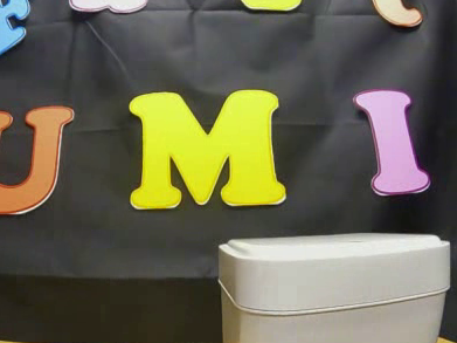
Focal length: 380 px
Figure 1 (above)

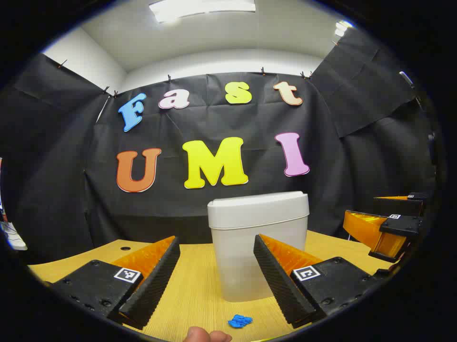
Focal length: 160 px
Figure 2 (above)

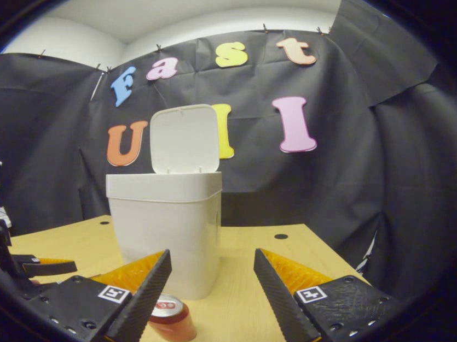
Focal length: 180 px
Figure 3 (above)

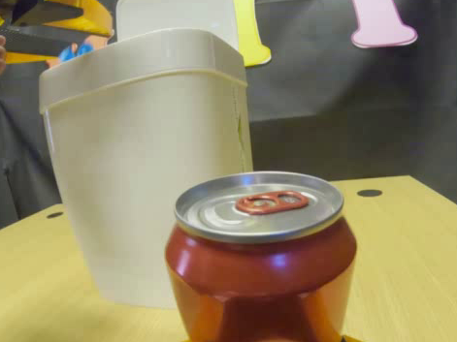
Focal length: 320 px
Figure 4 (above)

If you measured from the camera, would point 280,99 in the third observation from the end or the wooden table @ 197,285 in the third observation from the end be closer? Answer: It's the wooden table @ 197,285 in the third observation from the end.
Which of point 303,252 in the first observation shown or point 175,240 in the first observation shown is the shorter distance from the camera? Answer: Pretty sure it's point 303,252 in the first observation shown.
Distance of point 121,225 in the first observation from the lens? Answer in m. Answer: 0.742 metres or so.
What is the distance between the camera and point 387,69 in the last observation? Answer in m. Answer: Maybe 0.634 metres.
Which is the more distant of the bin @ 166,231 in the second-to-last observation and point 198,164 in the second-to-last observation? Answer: Point 198,164 in the second-to-last observation is farther.
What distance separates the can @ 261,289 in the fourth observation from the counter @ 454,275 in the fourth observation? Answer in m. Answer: 0.299 metres
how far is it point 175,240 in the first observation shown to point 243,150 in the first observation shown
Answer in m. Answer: That's roughly 0.264 metres.
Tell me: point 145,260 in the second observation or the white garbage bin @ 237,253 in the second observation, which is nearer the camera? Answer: Closer: point 145,260 in the second observation
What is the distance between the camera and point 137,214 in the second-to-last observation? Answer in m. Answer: Roughly 0.247 metres from the viewpoint.
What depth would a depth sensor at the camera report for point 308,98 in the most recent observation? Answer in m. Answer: About 0.718 metres from the camera.
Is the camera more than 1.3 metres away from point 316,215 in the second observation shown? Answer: nope
